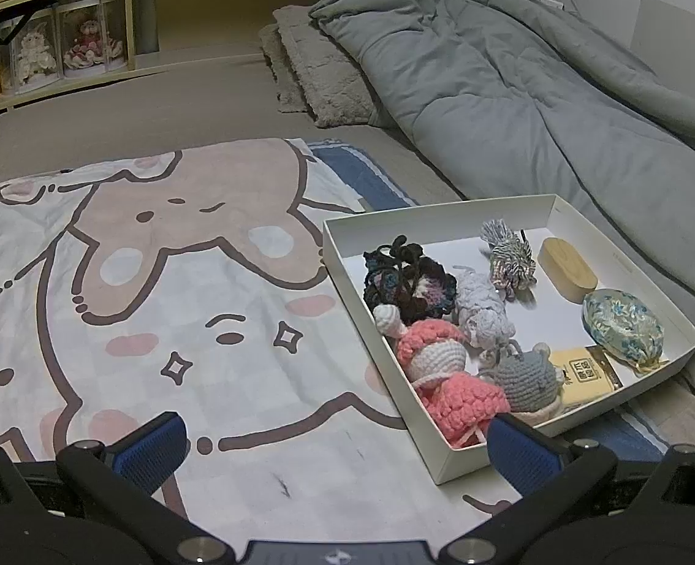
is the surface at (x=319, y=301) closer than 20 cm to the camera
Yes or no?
No
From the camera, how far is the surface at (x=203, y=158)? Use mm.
About 630 mm
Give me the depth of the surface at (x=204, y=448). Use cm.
About 30.0 cm
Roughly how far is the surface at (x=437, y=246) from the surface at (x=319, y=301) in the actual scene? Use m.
About 0.160 m
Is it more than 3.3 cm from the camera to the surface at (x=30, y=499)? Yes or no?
Yes
